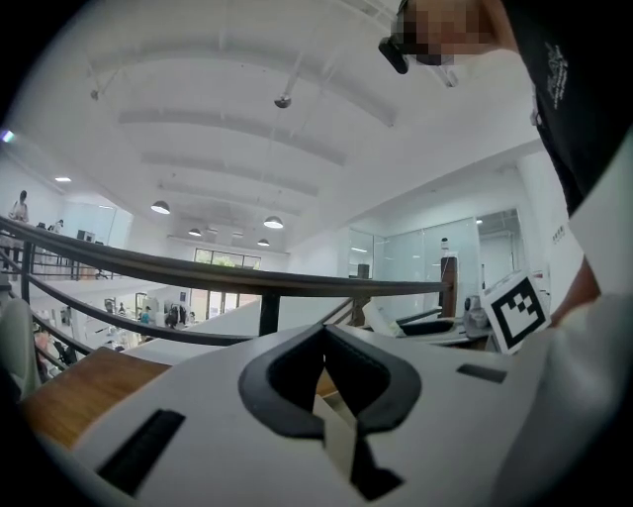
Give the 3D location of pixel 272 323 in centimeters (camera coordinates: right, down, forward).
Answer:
(-15.7, 23.8, 46.3)

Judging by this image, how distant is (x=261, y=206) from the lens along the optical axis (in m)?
5.24

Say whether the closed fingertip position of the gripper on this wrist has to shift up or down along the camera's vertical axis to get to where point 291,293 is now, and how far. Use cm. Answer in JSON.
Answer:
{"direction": "down", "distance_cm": 8.6}

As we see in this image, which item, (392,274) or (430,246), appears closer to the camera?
(430,246)

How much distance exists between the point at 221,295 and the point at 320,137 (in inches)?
303.01

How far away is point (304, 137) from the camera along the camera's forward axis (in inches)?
107.59

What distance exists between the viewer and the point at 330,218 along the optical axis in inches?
148.47

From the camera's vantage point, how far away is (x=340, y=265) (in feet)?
12.43

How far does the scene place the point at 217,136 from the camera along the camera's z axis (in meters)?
2.48

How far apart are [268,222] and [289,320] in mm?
2688

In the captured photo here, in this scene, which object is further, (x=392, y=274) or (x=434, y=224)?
(x=392, y=274)

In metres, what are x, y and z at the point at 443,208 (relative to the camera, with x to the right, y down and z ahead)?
(2.930, -1.042, 2.848)

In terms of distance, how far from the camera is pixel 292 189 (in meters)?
4.34

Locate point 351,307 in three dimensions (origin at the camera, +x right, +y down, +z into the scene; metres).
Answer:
(0.588, 0.998, 2.586)

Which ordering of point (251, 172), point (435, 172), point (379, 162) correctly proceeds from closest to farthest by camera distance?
point (435, 172), point (379, 162), point (251, 172)

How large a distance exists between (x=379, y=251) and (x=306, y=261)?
8.480 ft

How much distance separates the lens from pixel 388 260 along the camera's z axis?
4.36 metres

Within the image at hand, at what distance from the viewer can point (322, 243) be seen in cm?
452.4

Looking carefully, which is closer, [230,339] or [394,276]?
[230,339]

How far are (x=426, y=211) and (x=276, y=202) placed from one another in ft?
16.04

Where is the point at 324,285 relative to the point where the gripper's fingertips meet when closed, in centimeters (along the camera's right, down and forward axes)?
(1.3, 6.9, 43.1)

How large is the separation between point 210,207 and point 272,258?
11.471ft

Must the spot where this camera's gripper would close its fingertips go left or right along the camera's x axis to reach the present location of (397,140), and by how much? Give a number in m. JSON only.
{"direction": "right", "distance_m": 1.293}

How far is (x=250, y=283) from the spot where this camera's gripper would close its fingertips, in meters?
0.39

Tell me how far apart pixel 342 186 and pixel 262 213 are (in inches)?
146.28

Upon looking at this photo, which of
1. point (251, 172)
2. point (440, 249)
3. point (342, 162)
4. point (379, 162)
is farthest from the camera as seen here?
point (251, 172)

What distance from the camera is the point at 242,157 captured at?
329.3cm
